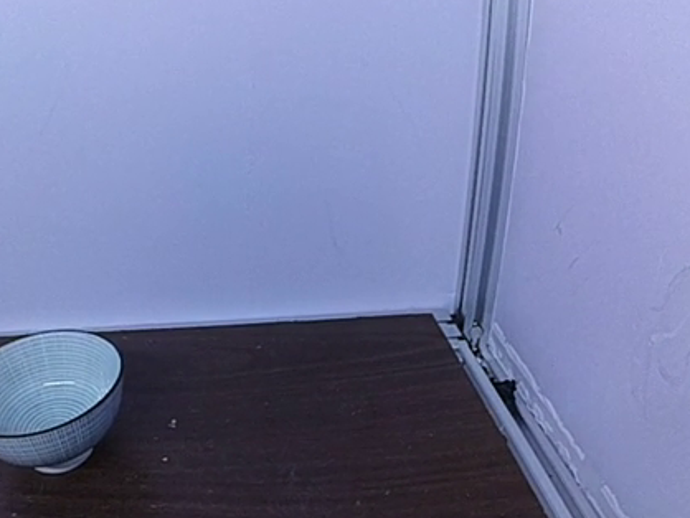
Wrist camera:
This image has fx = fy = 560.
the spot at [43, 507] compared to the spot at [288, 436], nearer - The spot at [43, 507].
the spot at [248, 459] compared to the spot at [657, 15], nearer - The spot at [657, 15].
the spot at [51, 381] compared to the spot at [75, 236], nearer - The spot at [51, 381].
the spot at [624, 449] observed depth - 12.1 inches.
